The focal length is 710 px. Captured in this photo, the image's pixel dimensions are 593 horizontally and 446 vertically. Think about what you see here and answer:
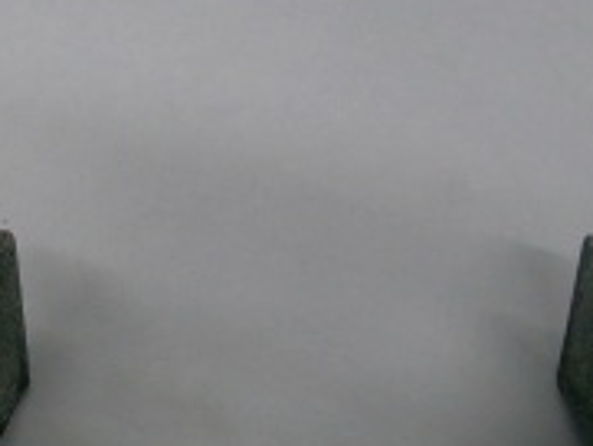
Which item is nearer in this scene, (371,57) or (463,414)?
(463,414)

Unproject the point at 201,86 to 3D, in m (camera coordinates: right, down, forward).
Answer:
(-0.018, -0.025, 0.130)

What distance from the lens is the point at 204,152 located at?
12.3 centimetres

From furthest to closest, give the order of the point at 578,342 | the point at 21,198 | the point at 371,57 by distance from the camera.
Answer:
1. the point at 371,57
2. the point at 21,198
3. the point at 578,342

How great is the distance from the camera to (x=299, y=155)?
12.5 cm

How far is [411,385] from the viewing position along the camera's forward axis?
10.9 cm

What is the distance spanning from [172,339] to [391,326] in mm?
34

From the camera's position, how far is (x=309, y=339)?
0.110 meters

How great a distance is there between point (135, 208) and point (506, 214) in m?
0.062

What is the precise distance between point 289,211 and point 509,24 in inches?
2.40

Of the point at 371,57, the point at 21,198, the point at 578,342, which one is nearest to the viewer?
the point at 578,342

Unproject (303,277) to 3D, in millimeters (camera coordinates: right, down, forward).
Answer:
(1, 9, 115)

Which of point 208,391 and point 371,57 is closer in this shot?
point 208,391

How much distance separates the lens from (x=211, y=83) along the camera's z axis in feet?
0.428

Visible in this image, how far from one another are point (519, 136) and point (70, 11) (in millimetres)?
87

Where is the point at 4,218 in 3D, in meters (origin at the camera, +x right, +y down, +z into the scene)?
(-0.048, -0.001, 0.114)

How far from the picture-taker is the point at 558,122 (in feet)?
0.440

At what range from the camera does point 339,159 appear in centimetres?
12.6

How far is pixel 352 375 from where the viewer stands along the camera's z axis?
0.357 ft

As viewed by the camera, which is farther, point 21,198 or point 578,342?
point 21,198

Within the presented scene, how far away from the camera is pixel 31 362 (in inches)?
4.07

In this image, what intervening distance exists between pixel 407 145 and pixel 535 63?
0.106 feet

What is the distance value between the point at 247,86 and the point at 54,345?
5.7cm
